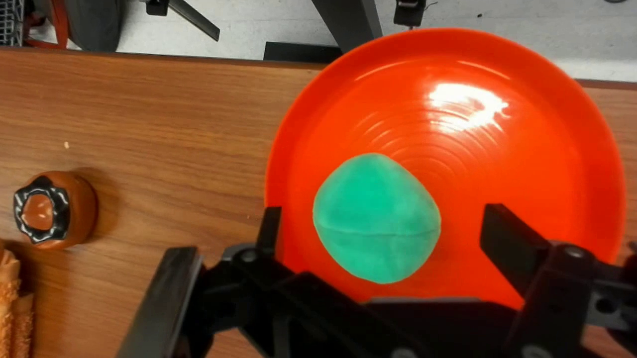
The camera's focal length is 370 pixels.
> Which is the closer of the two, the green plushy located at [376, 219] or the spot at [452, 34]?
green plushy located at [376, 219]
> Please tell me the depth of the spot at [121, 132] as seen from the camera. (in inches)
11.5
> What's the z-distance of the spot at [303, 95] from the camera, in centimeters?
22.2
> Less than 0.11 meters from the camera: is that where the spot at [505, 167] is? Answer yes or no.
No.
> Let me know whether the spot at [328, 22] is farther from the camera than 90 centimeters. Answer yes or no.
No.
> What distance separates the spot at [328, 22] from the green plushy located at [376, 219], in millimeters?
538
